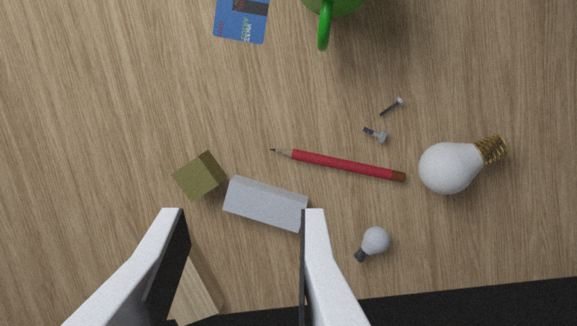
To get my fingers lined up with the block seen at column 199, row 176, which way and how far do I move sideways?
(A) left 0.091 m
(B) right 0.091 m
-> A
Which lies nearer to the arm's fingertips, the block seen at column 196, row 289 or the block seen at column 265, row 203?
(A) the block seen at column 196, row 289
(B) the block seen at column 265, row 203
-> B
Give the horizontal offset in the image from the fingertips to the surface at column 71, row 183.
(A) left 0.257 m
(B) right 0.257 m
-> A
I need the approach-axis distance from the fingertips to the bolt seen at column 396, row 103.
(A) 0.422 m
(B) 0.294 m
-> B
